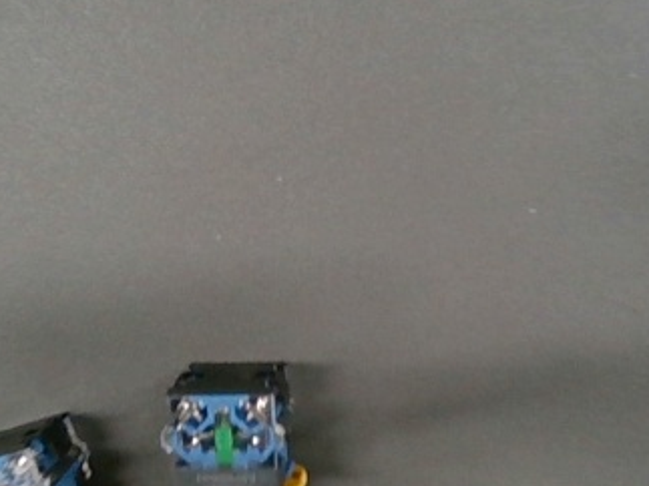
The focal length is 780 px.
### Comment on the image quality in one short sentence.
The image is somewhat blurry and grainy, with dull lighting.

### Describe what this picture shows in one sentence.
A plain grey surface is seen with two small blue and black components near the bottom edge, one of them with a green part in its middle and a bit of yellow beside it.

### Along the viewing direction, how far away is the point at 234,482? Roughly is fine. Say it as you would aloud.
twenty-three centimetres

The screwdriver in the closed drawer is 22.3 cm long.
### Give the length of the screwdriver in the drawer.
22.3 cm

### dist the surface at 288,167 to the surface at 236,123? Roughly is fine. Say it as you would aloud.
two centimetres

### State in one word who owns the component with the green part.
Unknown

